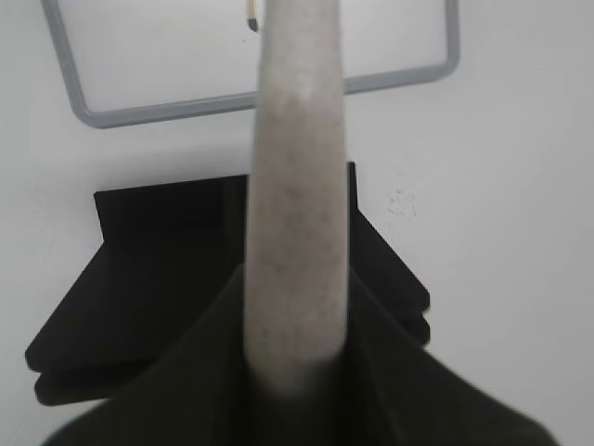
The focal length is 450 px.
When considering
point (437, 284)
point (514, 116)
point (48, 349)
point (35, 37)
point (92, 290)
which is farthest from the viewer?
point (437, 284)

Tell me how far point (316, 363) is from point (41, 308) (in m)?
0.26

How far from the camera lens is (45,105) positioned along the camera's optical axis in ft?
0.83

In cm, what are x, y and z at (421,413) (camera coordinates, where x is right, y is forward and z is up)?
(1.6, 6.1, -2.7)

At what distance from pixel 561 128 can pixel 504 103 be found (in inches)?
1.72

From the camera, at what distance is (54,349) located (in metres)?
0.17

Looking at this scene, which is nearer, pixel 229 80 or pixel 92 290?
pixel 92 290

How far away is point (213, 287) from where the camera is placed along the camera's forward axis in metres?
0.21

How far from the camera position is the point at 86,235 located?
0.903ft

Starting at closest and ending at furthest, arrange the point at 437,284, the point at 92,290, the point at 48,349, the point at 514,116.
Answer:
the point at 48,349, the point at 92,290, the point at 514,116, the point at 437,284

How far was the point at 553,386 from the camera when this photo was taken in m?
0.35

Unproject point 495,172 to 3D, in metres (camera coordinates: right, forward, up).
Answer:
(0.126, 0.294, 0.021)

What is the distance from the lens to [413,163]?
0.936 feet

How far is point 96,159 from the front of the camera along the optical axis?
0.864ft

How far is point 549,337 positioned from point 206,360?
1.103ft

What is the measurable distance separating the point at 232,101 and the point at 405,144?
10.8 centimetres

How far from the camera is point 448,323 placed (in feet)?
1.06

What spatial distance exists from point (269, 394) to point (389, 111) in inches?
8.55

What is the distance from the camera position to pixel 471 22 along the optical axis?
0.27 m

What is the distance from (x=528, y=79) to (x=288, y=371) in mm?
262

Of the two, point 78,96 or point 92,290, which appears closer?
point 92,290

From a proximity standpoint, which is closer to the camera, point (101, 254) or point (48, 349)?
point (48, 349)

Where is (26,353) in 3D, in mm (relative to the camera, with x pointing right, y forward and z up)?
(-102, 172, -55)
